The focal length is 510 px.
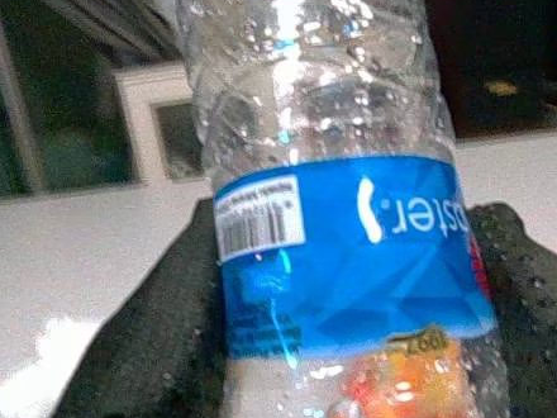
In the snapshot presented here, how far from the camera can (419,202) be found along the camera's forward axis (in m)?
0.073

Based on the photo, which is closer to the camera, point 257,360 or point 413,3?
point 257,360

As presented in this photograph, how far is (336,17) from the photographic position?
0.273 ft

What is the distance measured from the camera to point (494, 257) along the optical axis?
0.079 m

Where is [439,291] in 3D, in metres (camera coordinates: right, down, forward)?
(0.023, 0.012, 0.072)

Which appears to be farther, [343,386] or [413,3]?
[413,3]

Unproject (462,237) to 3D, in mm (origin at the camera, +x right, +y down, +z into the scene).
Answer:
(28, 4, 77)

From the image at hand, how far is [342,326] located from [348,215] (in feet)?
0.049

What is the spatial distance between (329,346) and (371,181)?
0.076ft

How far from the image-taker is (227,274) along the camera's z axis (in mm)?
76

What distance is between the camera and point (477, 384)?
0.073 meters

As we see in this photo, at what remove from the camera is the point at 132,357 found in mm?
63

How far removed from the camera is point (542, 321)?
66 mm

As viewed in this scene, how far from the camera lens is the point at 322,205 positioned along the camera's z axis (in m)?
0.070

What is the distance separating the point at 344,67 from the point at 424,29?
0.026 meters

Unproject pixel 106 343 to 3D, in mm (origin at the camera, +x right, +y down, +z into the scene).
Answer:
(-21, 17, 66)

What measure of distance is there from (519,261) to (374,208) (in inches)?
0.97

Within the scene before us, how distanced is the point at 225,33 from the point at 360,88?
0.97 inches

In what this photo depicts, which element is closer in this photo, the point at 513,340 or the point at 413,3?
the point at 513,340

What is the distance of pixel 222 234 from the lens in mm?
78

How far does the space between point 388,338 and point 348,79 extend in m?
0.040
